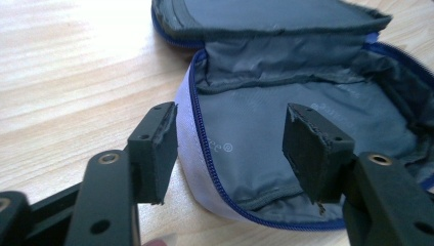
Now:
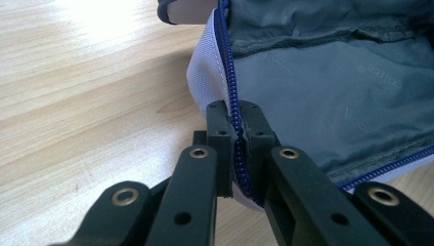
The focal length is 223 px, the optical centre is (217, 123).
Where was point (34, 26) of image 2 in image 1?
[27, 27]
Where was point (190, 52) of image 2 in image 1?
hidden
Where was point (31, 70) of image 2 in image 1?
[14, 81]
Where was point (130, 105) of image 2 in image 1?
[128, 131]
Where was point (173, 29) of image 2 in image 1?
hidden
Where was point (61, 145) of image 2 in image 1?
[36, 182]
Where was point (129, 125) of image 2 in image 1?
hidden
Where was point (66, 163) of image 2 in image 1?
hidden
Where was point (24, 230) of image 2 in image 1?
out of view
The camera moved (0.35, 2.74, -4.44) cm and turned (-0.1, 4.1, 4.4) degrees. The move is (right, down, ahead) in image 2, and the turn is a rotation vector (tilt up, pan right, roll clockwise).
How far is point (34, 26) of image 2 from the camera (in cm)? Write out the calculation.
In image 1: (27, 27)
Lens distortion: small
Without the rotation = (27, 27) rotated by (0.1, -4.1, -4.4) degrees = (-10, 36)
Disparity in x = -10 − 34 = -44 px
Pixels from centre = -10 − 217 = -227 px
Depth = (focal length × move right − pixels from centre × move ahead) / disparity = (223 × 0.35 − (-227) × (-4.44)) / (-44) = (78.05 − 1007.88) / (-44) = -929.83 / (-44) = 21.1 cm
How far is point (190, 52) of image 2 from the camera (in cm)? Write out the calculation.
In image 1: hidden, so can't triangulate
Estimated depth ≈ 24.4 cm
